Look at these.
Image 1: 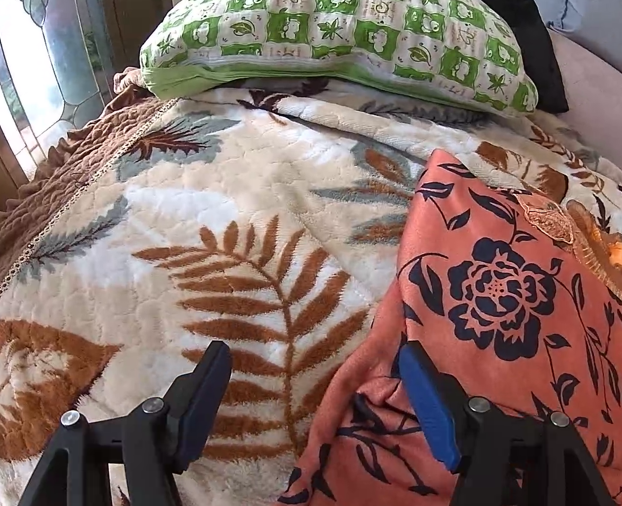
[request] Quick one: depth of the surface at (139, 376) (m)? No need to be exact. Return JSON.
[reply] {"value_m": 0.13}
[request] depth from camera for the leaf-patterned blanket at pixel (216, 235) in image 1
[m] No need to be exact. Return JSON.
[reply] {"value_m": 0.20}
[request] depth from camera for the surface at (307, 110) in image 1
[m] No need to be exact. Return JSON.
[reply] {"value_m": 0.28}
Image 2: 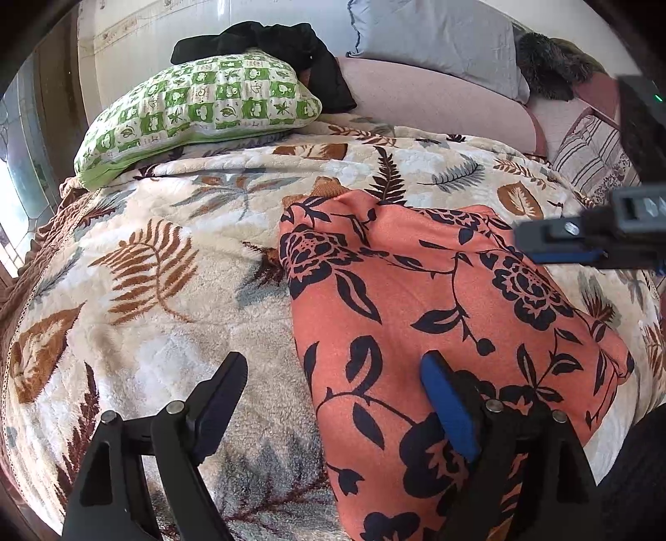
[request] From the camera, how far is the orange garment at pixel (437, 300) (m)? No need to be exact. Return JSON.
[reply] {"value_m": 0.13}
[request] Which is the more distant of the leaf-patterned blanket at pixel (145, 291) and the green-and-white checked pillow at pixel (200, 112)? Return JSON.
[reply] {"value": "green-and-white checked pillow"}
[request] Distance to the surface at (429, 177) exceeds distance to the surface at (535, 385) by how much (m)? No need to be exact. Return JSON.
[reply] {"value_m": 0.27}
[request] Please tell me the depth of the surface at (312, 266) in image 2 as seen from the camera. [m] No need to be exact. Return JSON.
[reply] {"value_m": 0.15}
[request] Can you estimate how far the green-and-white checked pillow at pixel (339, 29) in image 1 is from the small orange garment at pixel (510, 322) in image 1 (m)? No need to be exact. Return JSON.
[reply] {"value_m": 0.30}
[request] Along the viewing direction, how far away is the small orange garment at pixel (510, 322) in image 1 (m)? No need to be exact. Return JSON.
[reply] {"value_m": 0.12}
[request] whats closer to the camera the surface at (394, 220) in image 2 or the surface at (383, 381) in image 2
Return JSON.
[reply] {"value": "surface at (383, 381) in image 2"}
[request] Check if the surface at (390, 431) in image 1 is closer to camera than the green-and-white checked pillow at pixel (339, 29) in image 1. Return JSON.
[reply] {"value": true}
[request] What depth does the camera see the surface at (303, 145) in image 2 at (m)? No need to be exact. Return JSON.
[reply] {"value_m": 0.38}
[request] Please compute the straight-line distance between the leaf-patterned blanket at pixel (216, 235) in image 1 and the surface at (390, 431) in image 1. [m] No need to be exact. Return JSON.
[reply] {"value_m": 0.16}
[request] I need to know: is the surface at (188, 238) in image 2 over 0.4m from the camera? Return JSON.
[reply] {"value": false}
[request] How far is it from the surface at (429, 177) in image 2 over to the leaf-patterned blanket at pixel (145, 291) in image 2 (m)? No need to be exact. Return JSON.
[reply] {"value_m": 0.42}
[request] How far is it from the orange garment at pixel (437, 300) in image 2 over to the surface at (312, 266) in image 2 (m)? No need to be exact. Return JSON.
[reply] {"value_m": 0.07}
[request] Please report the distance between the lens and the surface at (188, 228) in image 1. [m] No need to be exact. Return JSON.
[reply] {"value_m": 0.20}
